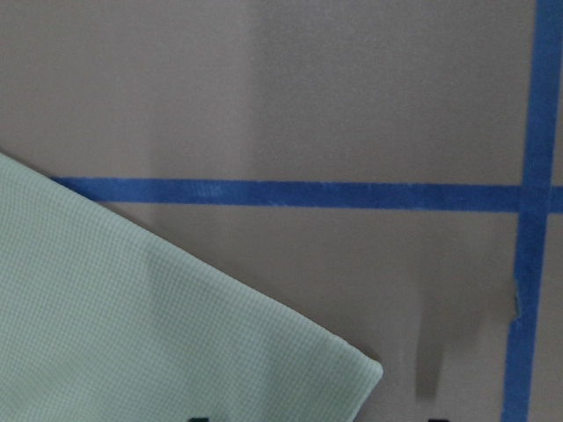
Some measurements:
how far is it the spot at column 213, row 25 to the spot at column 259, row 267
Measure in millimetres.
=> about 96 millimeters
Is the spot at column 88, row 106 more distant from the camera than 300 millimeters? True or false?
=> false
What's the depth of the spot at column 277, row 384 in this frame? Measure in millimetres.
=> about 161 millimeters
For this image, determine the depth of the spot at column 363, row 309. Measure in millimetres.
=> about 161 millimeters
Measure how far the spot at column 363, row 309 and the spot at column 93, row 285 are from each other. Measure in millimetres.
=> about 110 millimeters
What's the z-distance of the spot at column 259, row 267 from the camera? Measure in millimetres.
=> about 165 millimeters
